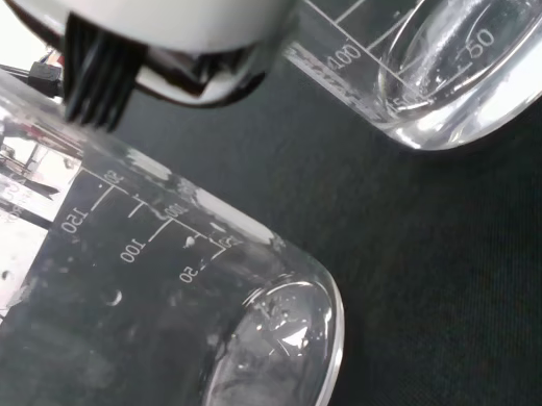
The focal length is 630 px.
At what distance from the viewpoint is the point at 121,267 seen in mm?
127

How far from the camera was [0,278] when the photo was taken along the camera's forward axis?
0.112 m

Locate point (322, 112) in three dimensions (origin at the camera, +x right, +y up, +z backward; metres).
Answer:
(0.018, 0.031, -0.220)

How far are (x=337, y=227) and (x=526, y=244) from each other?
6.2 cm

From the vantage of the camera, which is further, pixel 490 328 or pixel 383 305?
pixel 383 305

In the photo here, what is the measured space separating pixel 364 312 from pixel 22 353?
71 millimetres

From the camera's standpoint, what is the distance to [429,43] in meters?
0.128

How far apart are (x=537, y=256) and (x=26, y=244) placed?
3.52 inches

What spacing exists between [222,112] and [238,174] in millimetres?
76

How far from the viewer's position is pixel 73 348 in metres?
0.125

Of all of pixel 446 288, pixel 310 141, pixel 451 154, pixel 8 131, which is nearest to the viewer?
pixel 8 131

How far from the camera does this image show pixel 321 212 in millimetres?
183

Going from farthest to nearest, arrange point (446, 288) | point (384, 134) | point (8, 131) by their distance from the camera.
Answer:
point (384, 134), point (446, 288), point (8, 131)

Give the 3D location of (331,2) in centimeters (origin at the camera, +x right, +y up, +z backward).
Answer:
(1.2, 3.9, -12.3)

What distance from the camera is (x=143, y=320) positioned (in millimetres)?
134

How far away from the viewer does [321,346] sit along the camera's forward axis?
5.54 inches

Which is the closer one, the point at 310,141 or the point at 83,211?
the point at 83,211

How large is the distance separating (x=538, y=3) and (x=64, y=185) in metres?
0.096

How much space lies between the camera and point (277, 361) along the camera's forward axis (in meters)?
0.148

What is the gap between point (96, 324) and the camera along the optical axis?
12.7cm

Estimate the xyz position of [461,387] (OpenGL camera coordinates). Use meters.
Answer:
(0.033, -0.032, -0.110)

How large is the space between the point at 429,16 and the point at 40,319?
9.4 cm

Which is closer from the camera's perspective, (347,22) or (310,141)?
(347,22)
